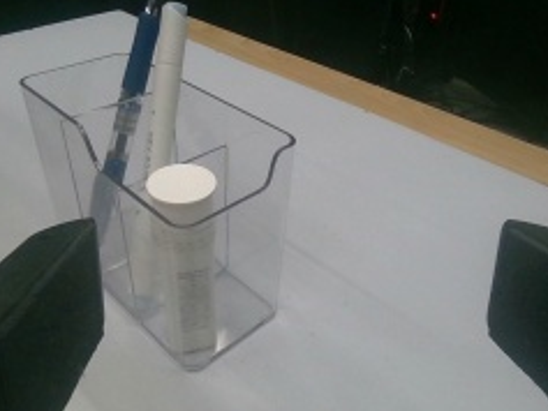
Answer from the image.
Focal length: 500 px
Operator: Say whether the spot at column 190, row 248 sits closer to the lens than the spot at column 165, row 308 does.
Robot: yes
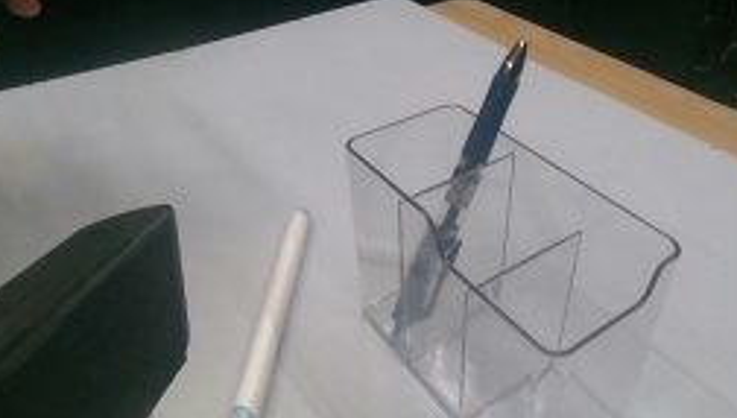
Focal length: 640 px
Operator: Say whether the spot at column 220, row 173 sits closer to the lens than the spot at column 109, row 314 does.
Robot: no
